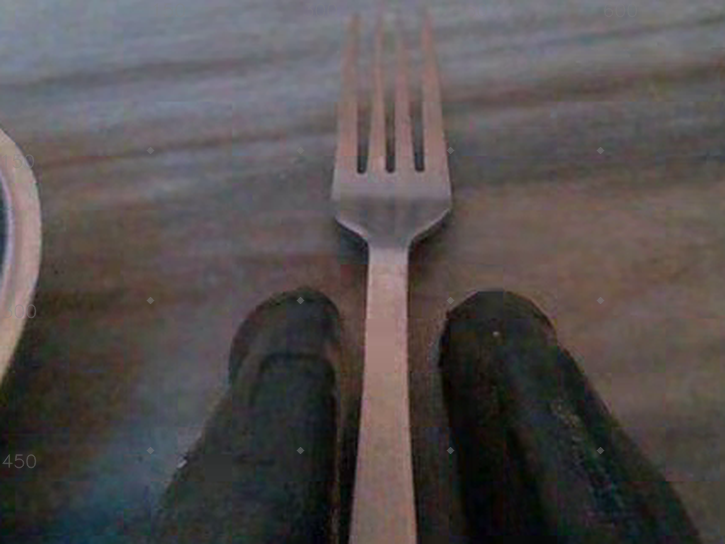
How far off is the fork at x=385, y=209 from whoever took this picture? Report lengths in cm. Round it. About 13cm
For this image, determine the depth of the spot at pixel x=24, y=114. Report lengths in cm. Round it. About 17cm
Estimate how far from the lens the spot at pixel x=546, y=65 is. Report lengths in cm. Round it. About 16cm
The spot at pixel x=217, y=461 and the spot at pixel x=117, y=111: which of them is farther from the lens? The spot at pixel x=117, y=111
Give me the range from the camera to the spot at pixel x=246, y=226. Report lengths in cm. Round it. About 13cm
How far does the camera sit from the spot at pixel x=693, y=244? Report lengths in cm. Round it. About 12cm
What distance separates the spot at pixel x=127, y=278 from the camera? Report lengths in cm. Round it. About 13cm
